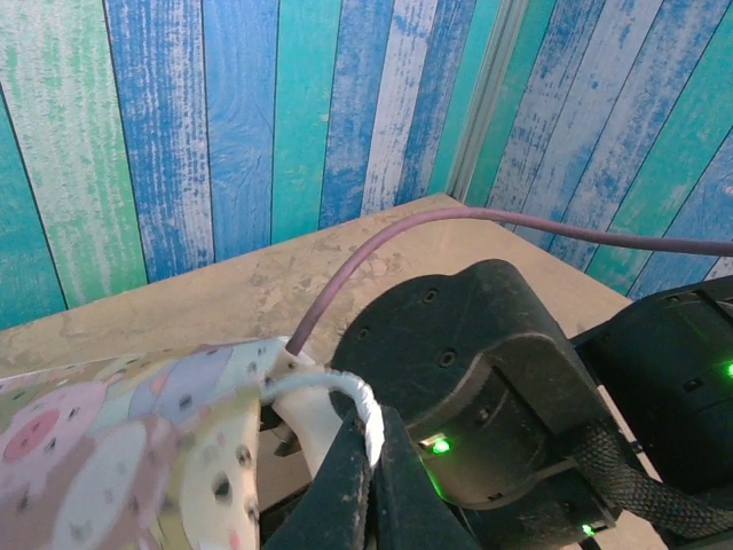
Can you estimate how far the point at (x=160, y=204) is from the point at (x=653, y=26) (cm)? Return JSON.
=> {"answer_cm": 73.8}
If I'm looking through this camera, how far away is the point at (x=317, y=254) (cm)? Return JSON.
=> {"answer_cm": 68.2}
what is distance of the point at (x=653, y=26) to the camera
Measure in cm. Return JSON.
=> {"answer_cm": 65.1}
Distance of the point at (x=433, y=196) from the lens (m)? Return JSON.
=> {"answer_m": 0.930}
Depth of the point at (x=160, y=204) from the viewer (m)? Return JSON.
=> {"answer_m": 0.546}
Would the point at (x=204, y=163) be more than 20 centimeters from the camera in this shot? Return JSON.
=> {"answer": true}
